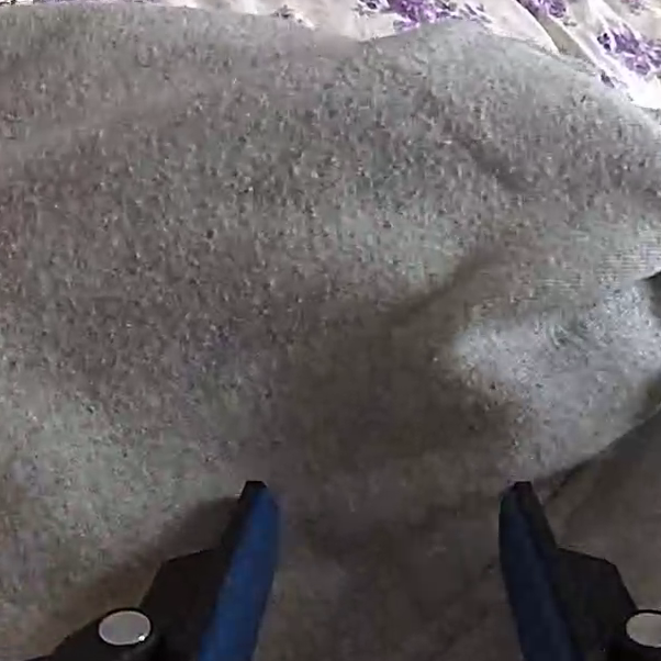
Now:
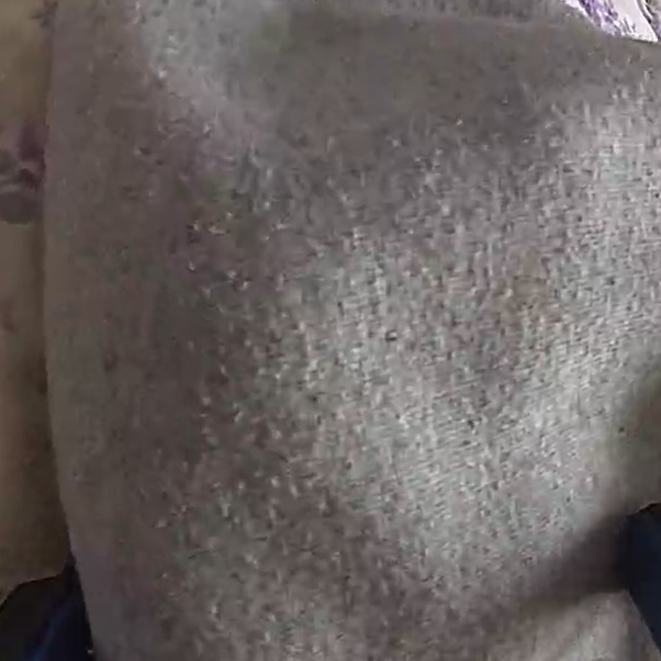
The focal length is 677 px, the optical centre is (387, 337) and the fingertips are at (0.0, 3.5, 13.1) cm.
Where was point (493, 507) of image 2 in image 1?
[125, 469]
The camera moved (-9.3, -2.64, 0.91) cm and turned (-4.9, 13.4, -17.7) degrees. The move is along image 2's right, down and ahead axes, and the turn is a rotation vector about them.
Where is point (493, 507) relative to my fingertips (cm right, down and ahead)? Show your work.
Same point in image 1: (125, 469)
Lens distortion: large, but it mostly cancels out here
Corrected for the turn = (125, 469) rotated by (4.9, -13.4, 17.7) degrees = (-97, 301)
Parallax in x = -97 - 493 = -590 px
Pixels from centre = -97 - 387 = -484 px
Depth = (focal length × move right - pixels from centre × move ahead) / parallax = (677 × (-9.3) - (-484) × 0.91) / (-590) = (-6296.1 - (-440.44)) / (-590) = -5855.66 / (-590) = 9.9 cm
Right of the camera = (x - centre x) × depth / focal length = (493 - 387) × 9.9 / 677 = 1.6 cm
Down from the camera = (y - centre y) × depth / focal length = (507 - 337) × 9.9 / 677 = 2.5 cm
From the fingertips = (right, down, depth) - fingertips = (1.6, 2.5, 9.9) - (0.0, 3.5, 13.1) = (1.6, -1.0, -3.2) cm
Between the fingers? maybe
